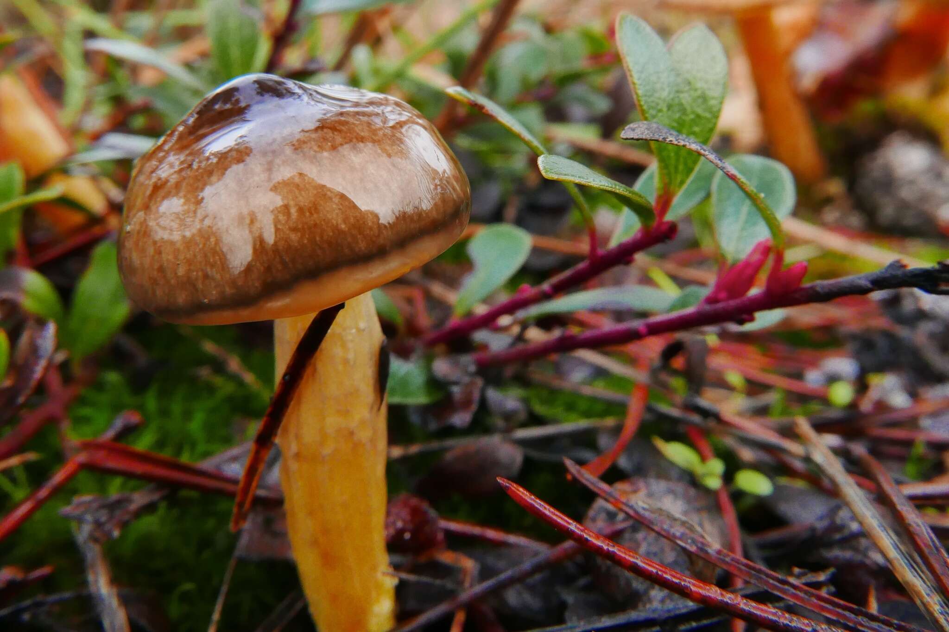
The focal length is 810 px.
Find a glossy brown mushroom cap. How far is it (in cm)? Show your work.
Location: (287, 203)
Opposite edges: (119, 242), (458, 163)
Apparent size = √((458 - 119)² + (242 - 163)²) = 348 px
Real size ≈ 3.0 cm
Depth = focal length × real size / apparent size = 810 × 3.0 / 348 = 7.0 cm
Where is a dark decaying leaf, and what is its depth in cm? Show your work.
Location: (652, 543)
Opposite edges: (608, 596), (698, 490)
Apparent size = √((698 - 608)² + (596 - 490)²) = 139 px
Real size ≈ 1.6 cm
Depth = focal length × real size / apparent size = 810 × 1.6 / 139 = 9.3 cm
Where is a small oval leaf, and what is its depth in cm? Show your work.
Location: (604, 300)
Opposite edges: (515, 316), (674, 297)
Apparent size = √((674 - 515)² + (316 - 297)²) = 160 px
Real size ≈ 1.9 cm
Depth = focal length × real size / apparent size = 810 × 1.9 / 160 = 9.6 cm
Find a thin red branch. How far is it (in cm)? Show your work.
Location: (557, 282)
Opposite edges: (426, 345), (675, 228)
Apparent size = √((675 - 426)² + (345 - 228)²) = 275 px
Real size ≈ 3.2 cm
Depth = focal length × real size / apparent size = 810 × 3.2 / 275 = 9.4 cm
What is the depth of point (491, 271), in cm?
10.6
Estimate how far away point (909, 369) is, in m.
0.132
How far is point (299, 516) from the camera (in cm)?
8.6
